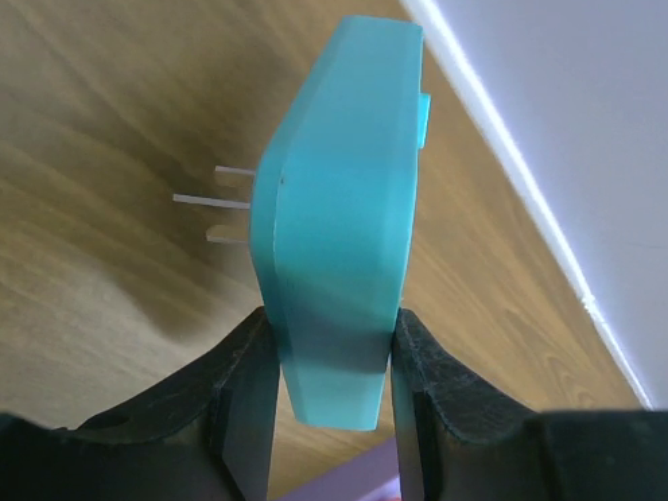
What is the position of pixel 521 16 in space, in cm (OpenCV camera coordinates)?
(10.1, -12.5, 27.8)

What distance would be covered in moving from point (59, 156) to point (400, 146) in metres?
0.137

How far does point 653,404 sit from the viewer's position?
2.256ft

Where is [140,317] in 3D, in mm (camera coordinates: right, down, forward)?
(-78, 27, 216)

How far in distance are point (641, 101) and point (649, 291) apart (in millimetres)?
236

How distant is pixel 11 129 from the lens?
17.9 cm

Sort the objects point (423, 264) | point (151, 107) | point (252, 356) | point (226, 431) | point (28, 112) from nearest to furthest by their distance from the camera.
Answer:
point (226, 431), point (252, 356), point (28, 112), point (151, 107), point (423, 264)

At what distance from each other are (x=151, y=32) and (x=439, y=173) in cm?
18.4

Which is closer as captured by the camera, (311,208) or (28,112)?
(311,208)

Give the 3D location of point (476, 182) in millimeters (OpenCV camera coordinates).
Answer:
(95, -45, 351)

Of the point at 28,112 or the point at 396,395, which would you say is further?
the point at 28,112

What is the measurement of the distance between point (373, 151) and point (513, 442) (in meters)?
0.074

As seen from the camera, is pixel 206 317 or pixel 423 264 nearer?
pixel 206 317

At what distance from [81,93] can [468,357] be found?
0.290 meters

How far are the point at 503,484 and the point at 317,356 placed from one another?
0.094m

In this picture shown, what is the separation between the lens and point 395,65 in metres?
0.144

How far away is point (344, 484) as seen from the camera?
0.282 metres

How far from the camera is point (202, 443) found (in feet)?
0.239

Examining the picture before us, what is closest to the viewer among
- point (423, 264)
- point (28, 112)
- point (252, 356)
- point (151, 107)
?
point (252, 356)

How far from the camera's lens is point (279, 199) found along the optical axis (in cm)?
10.0

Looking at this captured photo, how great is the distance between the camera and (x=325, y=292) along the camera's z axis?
0.112 meters

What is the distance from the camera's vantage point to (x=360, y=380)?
151 mm

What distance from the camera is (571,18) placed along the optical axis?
0.867 ft
